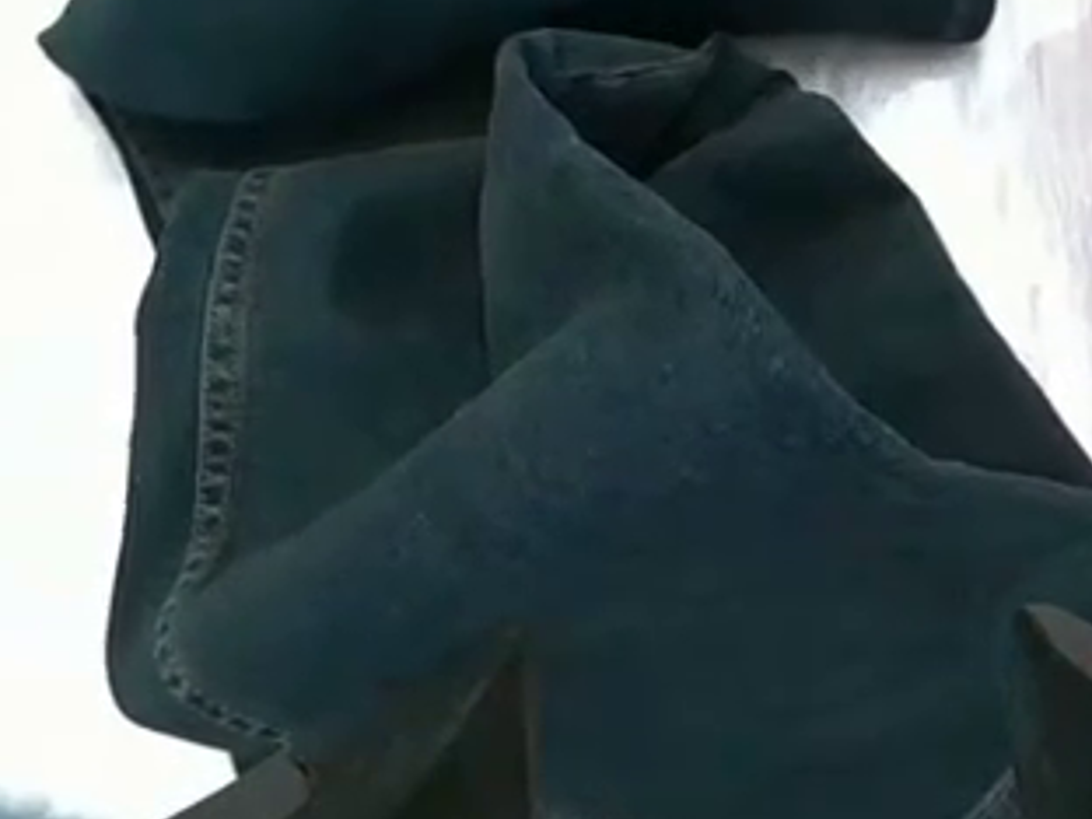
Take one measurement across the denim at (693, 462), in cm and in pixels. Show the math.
Actual span: about 29.5 cm
Opposite edges: (131, 462), (1090, 462)
Span in the image = 1090 - 131 = 959 px
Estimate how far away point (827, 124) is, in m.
0.34
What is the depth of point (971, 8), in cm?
43.7
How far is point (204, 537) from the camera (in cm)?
31.1
